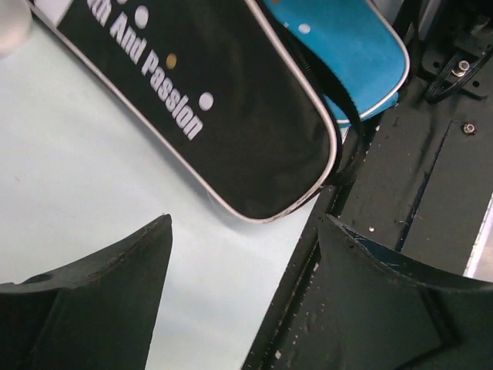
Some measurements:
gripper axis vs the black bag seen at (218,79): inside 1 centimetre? no
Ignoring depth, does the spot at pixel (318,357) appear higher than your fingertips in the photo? no
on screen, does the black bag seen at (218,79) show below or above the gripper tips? above
